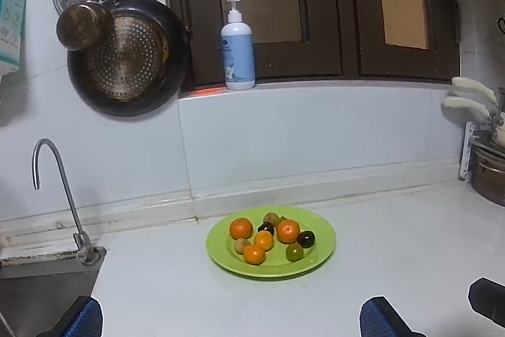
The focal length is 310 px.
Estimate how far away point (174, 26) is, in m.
0.472
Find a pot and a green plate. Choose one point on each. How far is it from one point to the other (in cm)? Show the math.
Pot: pixel (497, 177), depth ≈ 53.9 cm
Green plate: pixel (219, 242), depth ≈ 53.6 cm
Difference across the image ≈ 65.7 cm
Depth difference = 53.9 - 53.6 = 0.3 cm
Total distance = sqrt(difference across the image^2 + depth difference^2) = sqrt(65.7^2 + 0.3^2) = 65.7 cm
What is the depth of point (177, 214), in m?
0.644
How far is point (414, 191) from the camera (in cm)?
66.8
